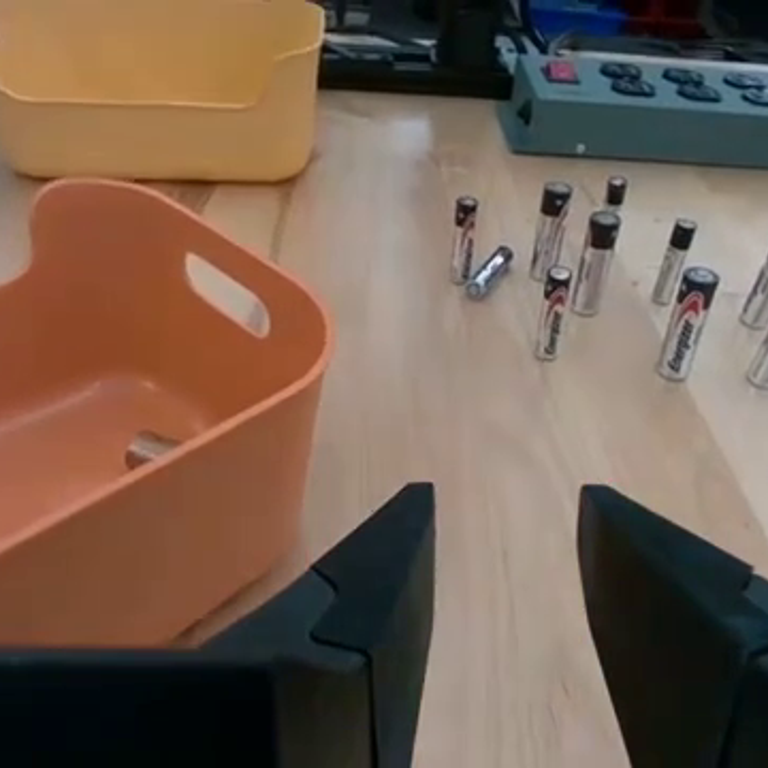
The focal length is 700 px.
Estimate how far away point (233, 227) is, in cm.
38.2
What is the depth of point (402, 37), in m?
0.651
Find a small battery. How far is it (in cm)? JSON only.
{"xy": [700, 284], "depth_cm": 27.8}
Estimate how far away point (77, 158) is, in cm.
39.3
